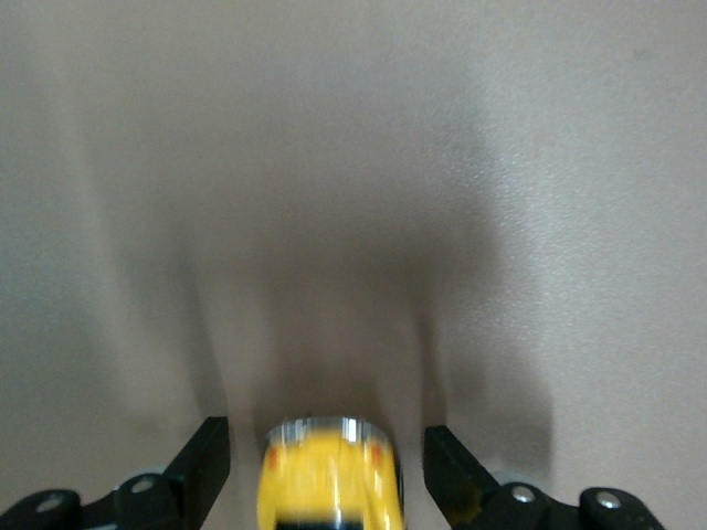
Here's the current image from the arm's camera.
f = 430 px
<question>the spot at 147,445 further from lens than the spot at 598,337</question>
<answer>yes</answer>
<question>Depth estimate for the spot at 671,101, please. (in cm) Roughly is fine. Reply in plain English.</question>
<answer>Estimated at 12 cm.</answer>
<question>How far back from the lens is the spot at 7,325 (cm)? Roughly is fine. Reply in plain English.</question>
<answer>15 cm from the camera.</answer>
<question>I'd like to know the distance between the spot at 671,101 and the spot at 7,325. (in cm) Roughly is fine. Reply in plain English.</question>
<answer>Just about 22 cm.</answer>
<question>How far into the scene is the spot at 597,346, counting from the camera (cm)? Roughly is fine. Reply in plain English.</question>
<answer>Approximately 13 cm.</answer>
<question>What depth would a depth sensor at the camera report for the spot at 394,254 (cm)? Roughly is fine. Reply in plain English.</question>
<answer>That's 13 cm.</answer>
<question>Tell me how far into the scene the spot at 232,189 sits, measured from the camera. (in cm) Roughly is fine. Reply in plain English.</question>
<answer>I'd say 13 cm.</answer>
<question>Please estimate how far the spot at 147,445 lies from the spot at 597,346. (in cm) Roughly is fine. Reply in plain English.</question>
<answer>Approximately 15 cm.</answer>
